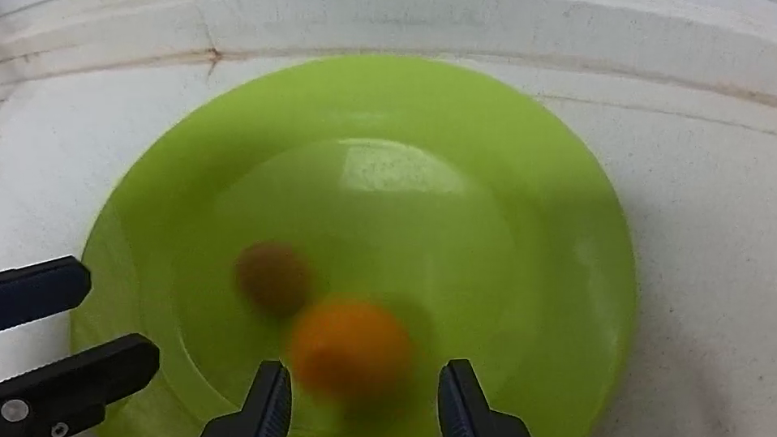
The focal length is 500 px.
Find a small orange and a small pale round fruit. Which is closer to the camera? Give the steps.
Small orange: at (349, 349), depth ≈ 14.7 cm
Small pale round fruit: at (273, 276), depth ≈ 17.7 cm
Comparison: 14.7 < 17.7
Answer: small orange
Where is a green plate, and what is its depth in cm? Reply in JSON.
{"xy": [431, 192], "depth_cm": 20.4}
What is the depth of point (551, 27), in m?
0.233
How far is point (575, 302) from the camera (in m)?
0.158
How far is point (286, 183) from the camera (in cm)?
21.7
